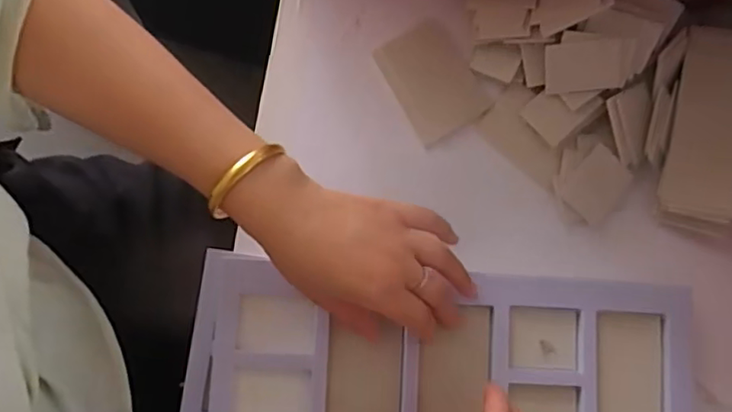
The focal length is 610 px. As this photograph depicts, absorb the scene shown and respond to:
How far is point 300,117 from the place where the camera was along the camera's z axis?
49.2 centimetres

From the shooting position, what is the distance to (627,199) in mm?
474

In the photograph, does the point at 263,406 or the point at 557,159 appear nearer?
the point at 263,406

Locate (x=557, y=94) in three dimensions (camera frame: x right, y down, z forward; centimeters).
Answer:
(14.9, -8.6, 47.9)

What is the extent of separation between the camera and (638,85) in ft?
1.56

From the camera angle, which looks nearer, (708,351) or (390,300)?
(390,300)

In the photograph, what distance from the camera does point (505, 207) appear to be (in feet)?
1.56

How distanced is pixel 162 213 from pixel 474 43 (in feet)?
0.93

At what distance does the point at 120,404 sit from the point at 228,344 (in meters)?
0.08

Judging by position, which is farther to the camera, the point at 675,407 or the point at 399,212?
the point at 675,407

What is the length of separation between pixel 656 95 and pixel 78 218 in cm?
45.4

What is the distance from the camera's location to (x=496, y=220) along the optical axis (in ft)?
1.55

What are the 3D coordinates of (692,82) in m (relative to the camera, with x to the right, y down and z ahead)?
(0.253, -0.096, 0.478)

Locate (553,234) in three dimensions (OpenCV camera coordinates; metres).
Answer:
(0.144, 0.022, 0.471)

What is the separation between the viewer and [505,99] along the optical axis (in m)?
0.49

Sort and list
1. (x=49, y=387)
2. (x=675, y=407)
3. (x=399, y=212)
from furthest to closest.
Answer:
1. (x=675, y=407)
2. (x=399, y=212)
3. (x=49, y=387)

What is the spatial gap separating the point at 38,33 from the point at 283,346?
9.69 inches

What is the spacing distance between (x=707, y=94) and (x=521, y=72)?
0.466ft

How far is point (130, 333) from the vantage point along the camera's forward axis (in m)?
0.43

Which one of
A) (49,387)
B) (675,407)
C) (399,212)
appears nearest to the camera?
(49,387)

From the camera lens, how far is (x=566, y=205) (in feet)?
1.56

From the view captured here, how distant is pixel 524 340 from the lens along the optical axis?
445mm

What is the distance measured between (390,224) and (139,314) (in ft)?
0.64
